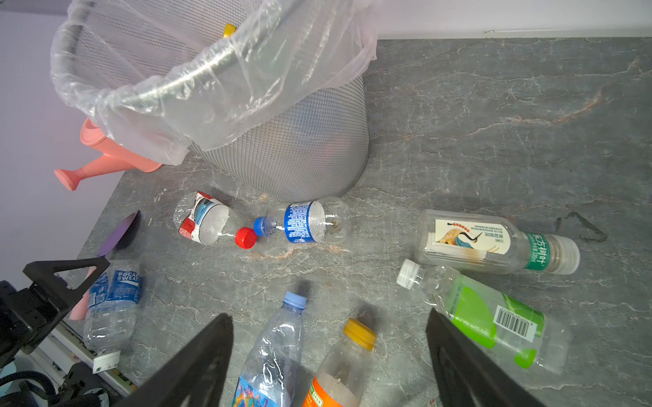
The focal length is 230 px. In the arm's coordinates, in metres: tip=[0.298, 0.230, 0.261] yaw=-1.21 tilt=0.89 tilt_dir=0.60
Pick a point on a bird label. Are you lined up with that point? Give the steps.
Bird label: pixel (494, 243)
Where the gripper would land, going straight down: (379, 305)
Error right in the picture ≈ 0.136 m
Error up in the picture ≈ 0.060 m
Picture right, in the arm's axes = (cos(yaw), sin(yaw)) = (cos(-1.21), sin(-1.21)) = (0.353, -0.936)
Picture up, in the arm's axes = (-sin(yaw), cos(yaw)) = (0.936, 0.353)
Move = error right · picture right + error up · picture up = 0.136 · (0.353, -0.936) + 0.060 · (0.936, 0.353) = (0.104, -0.106) m
Goal = tip + move = (0.298, 0.230) + (0.104, -0.106) = (0.402, 0.124) m
Length of the move = √(0.104² + (-0.106)²) = 0.148 m
Lined up (within 0.02 m)? 0.148 ≥ 0.02, so no
